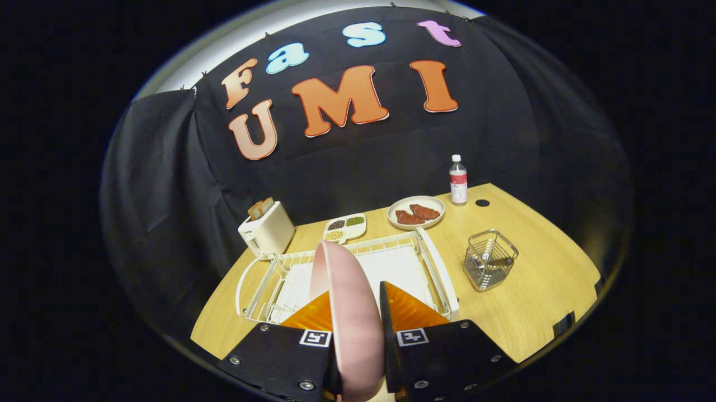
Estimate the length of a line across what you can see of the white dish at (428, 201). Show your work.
Actual size ≈ 20.0 cm
Edge pixels: (387, 216), (444, 209)
Size in pixels = √((444 - 387)² + (216 - 209)²) = 57 px
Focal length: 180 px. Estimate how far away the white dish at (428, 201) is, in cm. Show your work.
Distance = focal length × actual size / size in pixels = 180 × 20.0 / 57 = 63.2 cm
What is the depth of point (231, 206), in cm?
81.9
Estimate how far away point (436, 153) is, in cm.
67.3
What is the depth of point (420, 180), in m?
0.736
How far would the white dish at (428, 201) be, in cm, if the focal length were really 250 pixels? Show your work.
Distance = focal length × actual size / size in pixels = 250 × 20.0 / 57 = 87.7 cm
